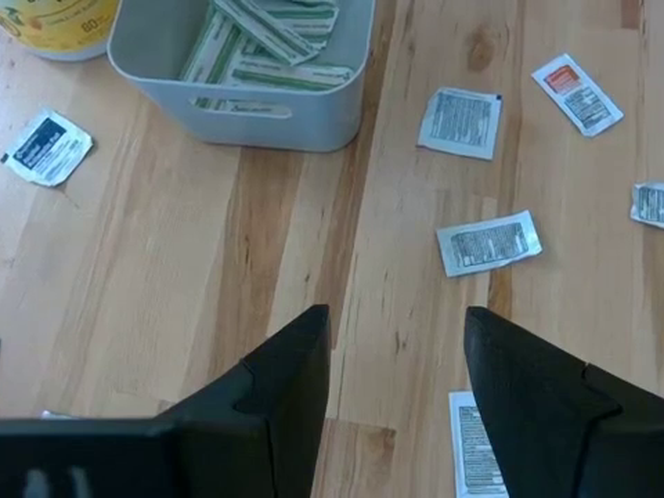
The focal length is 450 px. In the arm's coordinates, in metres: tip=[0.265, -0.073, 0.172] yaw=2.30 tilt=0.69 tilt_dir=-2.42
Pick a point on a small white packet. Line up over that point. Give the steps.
Small white packet: at (563, 80)
Going straight down, the gripper lands at: (378, 376)
Error right in the image ~ 0.132 m
Error up in the image ~ 0.199 m
Image right, in the arm's axes = (cos(yaw), sin(yaw)) = (cos(2.30), sin(2.30)) = (-0.666, 0.746)
Image up, in the arm's axes = (-sin(yaw), cos(yaw)) = (-0.746, -0.666)
Move = error right * image right + error up * image up = 0.132 * (-0.666, 0.746) + 0.199 * (-0.746, -0.666) = (-0.236, -0.034) m
Target = tip + move = (0.265, -0.073) + (-0.236, -0.034) = (0.029, -0.107) m
Distance to move = sqrt((-0.236)**2 + (-0.034)**2) = 0.238 m
Lined up before the move (within 0.02 m)? 0.238 >= 0.02, so no
